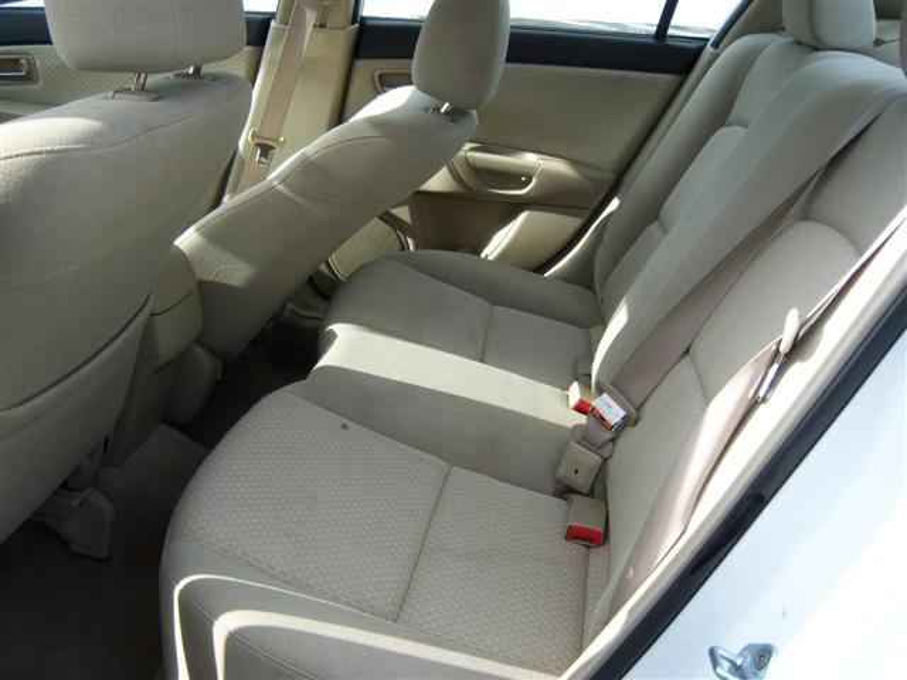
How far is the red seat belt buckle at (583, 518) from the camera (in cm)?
115.0
